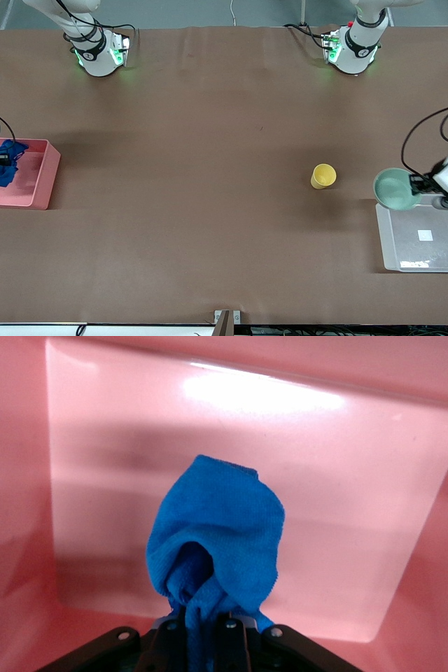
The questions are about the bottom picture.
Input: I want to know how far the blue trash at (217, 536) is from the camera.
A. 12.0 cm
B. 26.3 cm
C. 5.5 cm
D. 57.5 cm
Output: A. 12.0 cm
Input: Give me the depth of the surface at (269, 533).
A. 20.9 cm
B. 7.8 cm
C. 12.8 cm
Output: C. 12.8 cm
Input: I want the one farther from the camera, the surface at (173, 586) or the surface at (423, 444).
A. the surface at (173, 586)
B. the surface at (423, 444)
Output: B. the surface at (423, 444)
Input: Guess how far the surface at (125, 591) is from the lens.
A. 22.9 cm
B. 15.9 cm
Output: A. 22.9 cm
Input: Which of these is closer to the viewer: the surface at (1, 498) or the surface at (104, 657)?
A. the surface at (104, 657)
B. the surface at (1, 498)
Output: A. the surface at (104, 657)
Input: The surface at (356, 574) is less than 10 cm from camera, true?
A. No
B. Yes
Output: A. No
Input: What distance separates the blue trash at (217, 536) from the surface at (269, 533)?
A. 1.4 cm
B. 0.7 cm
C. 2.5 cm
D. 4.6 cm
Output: C. 2.5 cm
